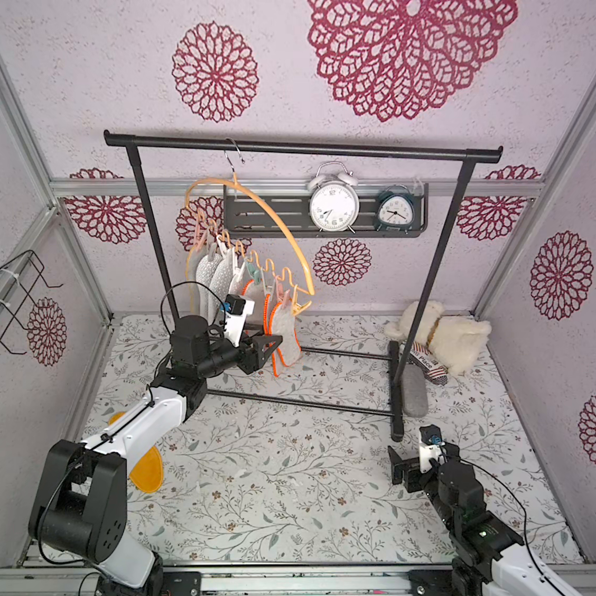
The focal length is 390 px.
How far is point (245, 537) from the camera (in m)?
0.823
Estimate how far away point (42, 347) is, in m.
0.952
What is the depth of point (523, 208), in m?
1.012
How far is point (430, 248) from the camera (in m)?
1.113
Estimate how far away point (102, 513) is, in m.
0.445
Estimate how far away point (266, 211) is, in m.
0.655
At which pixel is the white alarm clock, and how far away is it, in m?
(334, 191), 0.887 m
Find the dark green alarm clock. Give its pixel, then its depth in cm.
(396, 207), 91.8 cm
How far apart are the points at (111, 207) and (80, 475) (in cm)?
74.4
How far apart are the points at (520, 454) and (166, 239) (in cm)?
105.0
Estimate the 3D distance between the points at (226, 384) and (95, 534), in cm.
64.5
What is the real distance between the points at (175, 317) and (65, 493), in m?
0.543
